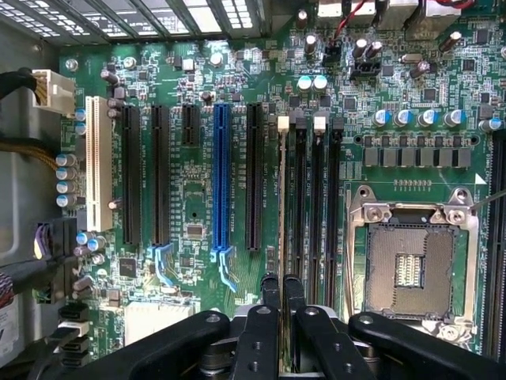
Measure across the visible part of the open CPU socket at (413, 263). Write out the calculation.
Physical size ≈ 7.7 cm
Opposite edges: (345, 261), (475, 265)
Apparent size = √((475 − 345)² + (265 − 261)²) = 130 px
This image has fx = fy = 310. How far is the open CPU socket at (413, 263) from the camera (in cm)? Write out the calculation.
Depth = focal length × physical size ÷ apparent size = 310 × 7.7 ÷ 130 = 18.4 cm
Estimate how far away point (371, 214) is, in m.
0.19
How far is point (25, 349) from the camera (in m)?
0.20
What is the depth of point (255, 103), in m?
0.19
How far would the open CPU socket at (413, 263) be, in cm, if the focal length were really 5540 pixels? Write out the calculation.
Depth = focal length × physical size ÷ apparent size = 5540 × 7.7 ÷ 130 = 328.1 cm
